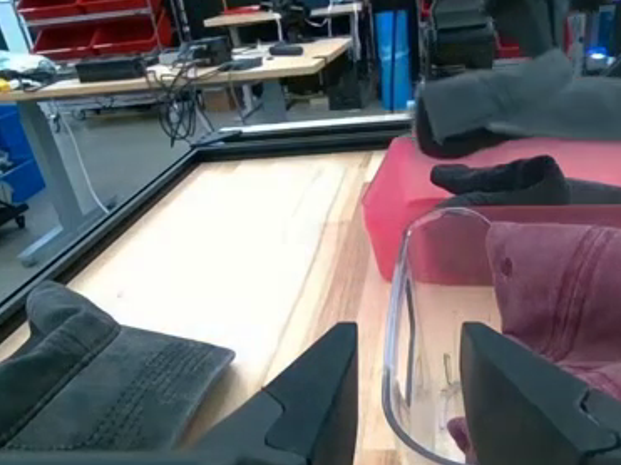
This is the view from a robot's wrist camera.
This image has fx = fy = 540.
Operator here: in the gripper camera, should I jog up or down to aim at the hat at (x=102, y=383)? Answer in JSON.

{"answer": "down"}

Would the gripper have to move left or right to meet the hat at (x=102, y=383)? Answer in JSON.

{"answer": "left"}

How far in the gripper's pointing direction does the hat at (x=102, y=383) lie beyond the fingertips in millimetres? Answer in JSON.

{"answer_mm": 160}

